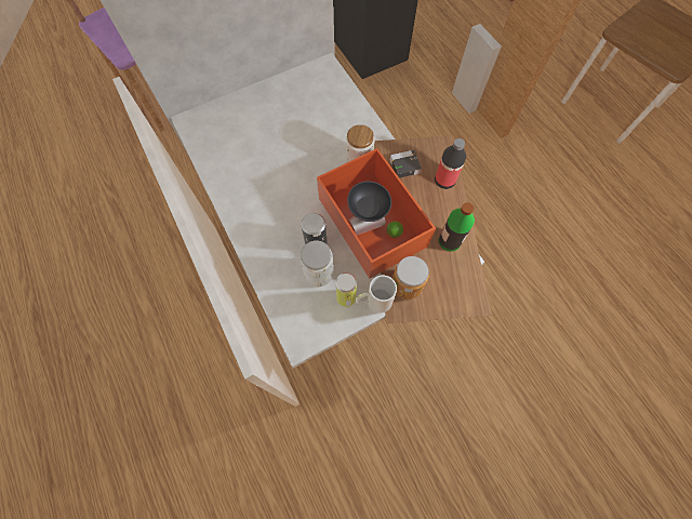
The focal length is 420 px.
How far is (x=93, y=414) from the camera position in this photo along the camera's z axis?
180.2 centimetres

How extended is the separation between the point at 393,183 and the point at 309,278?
37.2 cm

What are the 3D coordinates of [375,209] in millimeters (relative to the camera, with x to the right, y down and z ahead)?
(84, -142, 1189)

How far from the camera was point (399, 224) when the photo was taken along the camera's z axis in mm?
1206

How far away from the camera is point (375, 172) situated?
130.9 cm

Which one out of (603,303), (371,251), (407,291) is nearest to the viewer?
(407,291)

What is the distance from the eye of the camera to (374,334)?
76.10 inches

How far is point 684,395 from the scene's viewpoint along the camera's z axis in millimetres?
1830

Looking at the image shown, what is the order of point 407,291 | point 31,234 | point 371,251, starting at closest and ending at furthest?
point 407,291 → point 371,251 → point 31,234

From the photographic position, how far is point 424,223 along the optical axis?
1158mm

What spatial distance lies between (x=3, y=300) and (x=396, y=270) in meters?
1.983

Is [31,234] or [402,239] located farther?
[31,234]

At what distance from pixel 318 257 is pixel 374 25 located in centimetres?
170.4

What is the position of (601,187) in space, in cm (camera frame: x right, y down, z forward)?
(136.0, -38.2, 223.4)

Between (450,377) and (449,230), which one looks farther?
(450,377)

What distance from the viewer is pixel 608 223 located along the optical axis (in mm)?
2153

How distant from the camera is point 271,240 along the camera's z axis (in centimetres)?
124.0

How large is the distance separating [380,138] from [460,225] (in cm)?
46.3

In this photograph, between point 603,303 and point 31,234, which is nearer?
point 603,303

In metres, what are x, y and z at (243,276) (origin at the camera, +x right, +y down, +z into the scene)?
(-0.497, 0.082, 2.043)

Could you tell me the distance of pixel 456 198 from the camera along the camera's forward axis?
1294 mm

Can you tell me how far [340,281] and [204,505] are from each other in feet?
4.067

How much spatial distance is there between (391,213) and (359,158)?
192 millimetres
